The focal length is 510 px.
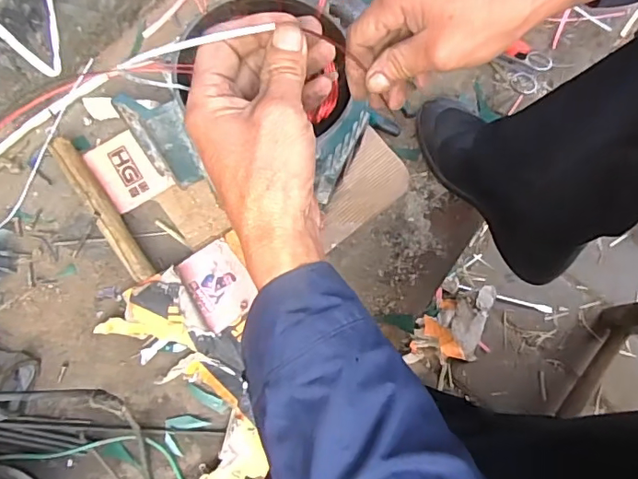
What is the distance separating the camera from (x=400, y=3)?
1.038 ft

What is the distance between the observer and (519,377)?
75.9cm

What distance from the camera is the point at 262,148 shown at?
26.4cm

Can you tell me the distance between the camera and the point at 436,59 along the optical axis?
12.89 inches

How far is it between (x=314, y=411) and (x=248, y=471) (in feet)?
1.214

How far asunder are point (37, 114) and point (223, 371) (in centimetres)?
39.6

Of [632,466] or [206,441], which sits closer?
[632,466]

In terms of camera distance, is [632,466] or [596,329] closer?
[632,466]

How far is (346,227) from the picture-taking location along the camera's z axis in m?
0.624

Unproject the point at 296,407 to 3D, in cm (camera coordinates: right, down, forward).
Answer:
(-1.1, 8.2, 25.1)

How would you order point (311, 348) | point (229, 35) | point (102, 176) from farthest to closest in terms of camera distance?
1. point (102, 176)
2. point (229, 35)
3. point (311, 348)

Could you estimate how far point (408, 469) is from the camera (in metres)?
0.242

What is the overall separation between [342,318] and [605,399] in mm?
679

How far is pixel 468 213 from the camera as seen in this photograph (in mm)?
667

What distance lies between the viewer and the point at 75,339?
58.5cm

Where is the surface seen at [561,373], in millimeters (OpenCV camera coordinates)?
(362, 200, 766)

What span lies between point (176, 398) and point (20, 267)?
239 millimetres

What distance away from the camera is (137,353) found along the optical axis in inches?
22.89

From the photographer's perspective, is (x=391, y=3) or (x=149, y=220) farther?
(x=149, y=220)

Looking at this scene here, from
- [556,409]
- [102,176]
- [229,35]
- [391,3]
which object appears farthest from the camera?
[556,409]

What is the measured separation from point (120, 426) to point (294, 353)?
398 mm

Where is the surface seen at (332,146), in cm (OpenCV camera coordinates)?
(1.2, -8.3, 45.6)

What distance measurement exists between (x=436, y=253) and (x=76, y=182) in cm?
44.6
